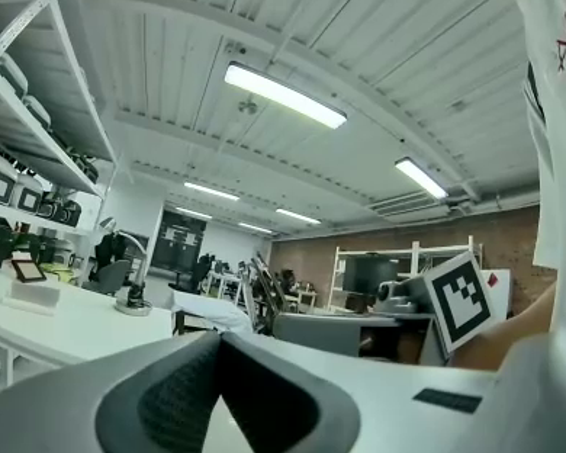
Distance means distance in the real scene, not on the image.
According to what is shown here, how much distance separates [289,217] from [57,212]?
4507 mm

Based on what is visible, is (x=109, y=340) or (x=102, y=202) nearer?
(x=109, y=340)

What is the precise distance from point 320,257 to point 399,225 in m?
1.925

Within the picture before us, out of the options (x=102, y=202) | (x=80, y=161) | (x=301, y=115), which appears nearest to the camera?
(x=80, y=161)

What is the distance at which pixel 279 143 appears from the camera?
313.1 cm

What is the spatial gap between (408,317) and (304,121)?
9.252ft

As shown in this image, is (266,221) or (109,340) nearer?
(109,340)

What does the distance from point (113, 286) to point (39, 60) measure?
2.250 metres

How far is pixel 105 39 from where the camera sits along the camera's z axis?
1269 mm

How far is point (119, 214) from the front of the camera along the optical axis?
3853mm

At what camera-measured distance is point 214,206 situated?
15.009 ft

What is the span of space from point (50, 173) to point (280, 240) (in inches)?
204.31

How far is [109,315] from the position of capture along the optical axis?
0.579m

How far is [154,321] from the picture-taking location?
2.302ft

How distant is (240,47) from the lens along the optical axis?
5.336 feet

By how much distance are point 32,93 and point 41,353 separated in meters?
1.741

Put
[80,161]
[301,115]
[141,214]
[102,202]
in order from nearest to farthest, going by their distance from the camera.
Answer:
[80,161], [102,202], [301,115], [141,214]

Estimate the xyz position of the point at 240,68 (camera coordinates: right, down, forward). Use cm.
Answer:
(-27.0, -124.9, 148.7)

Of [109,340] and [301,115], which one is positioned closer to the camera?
[109,340]

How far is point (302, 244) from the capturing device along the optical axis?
5723 mm

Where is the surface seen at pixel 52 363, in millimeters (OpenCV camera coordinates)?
(-456, 311, 252)

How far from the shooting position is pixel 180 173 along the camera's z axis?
426.2 centimetres

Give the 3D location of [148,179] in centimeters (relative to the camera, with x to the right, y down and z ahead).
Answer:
(-293.0, -107.3, 416.1)
